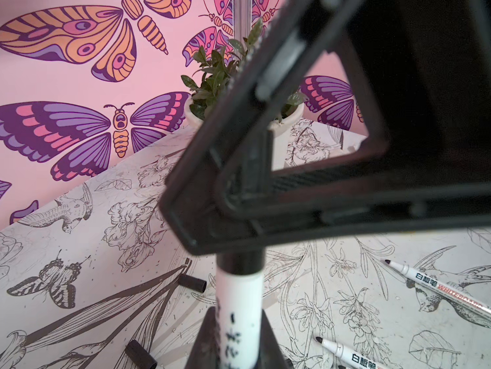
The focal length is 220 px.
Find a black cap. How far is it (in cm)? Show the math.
Location: (195, 284)
Endpoints: (178, 277), (205, 288)
Apparent size = √((205 - 178)² + (288 - 277)²) = 29 px
Actual size ≈ 3.7 cm
Depth = focal length · actual size / apparent size = 220 · 3.7 / 29 = 28.1 cm
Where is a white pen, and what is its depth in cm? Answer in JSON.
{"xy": [441, 286], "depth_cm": 25.8}
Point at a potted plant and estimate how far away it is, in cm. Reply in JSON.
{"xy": [217, 70], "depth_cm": 25.6}
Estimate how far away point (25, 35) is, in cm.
31.0
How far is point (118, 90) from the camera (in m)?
0.430
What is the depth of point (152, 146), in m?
0.506
